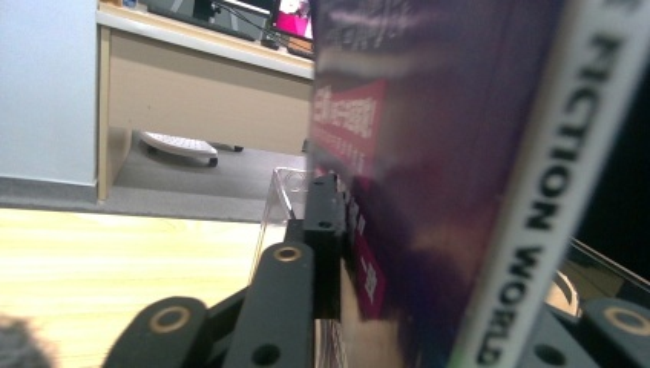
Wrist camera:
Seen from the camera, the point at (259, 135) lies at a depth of 146 centimetres.
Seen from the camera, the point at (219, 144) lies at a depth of 219 centimetres.
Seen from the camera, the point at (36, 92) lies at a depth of 112 centimetres.
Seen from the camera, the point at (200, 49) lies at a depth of 123 centimetres.
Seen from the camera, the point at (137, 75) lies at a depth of 122 centimetres.
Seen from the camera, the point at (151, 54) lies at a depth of 120 centimetres.
